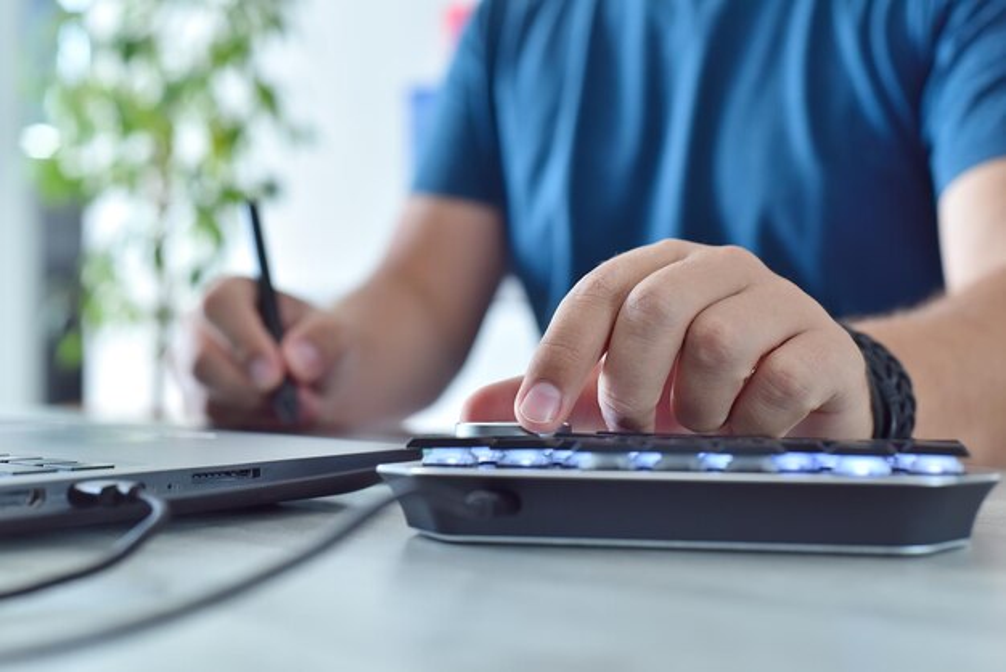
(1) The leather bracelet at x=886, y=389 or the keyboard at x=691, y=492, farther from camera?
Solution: the leather bracelet
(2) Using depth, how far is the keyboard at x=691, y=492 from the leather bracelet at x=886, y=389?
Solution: 0.160 m
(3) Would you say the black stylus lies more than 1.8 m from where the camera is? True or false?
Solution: false
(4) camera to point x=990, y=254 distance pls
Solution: 0.758 m
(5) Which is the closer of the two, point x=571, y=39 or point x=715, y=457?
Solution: point x=715, y=457
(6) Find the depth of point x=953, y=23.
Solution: 0.836 m
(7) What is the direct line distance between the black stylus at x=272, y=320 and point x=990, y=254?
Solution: 0.331 m
